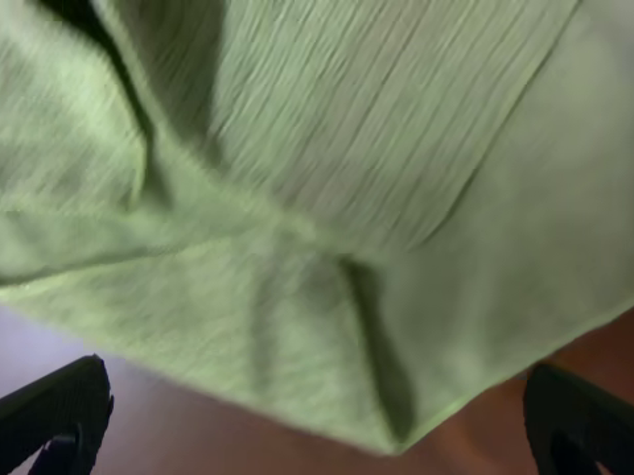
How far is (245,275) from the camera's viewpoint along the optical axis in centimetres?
17.9

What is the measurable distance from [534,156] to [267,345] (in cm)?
13.3

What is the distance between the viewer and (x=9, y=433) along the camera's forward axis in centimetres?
6.6

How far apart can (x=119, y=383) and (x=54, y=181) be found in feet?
0.300

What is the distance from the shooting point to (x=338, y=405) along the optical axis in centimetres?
18.5

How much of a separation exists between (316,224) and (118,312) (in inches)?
3.67

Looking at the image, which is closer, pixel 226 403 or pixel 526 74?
pixel 526 74

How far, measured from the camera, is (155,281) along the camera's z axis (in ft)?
0.594

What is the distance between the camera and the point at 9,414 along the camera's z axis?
66mm

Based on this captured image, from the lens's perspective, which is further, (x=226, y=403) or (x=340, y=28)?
(x=226, y=403)

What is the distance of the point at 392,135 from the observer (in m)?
0.172

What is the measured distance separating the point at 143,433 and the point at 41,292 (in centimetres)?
7.7

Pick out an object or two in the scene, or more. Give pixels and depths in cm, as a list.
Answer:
- cloth (329, 226): 17.6 cm

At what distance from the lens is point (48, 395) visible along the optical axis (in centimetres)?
7.5

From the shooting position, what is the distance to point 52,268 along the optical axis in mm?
182

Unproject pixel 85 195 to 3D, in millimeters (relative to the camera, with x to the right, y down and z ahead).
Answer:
(-97, -17, 177)

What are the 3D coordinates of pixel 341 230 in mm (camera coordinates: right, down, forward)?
(10, -3, 176)
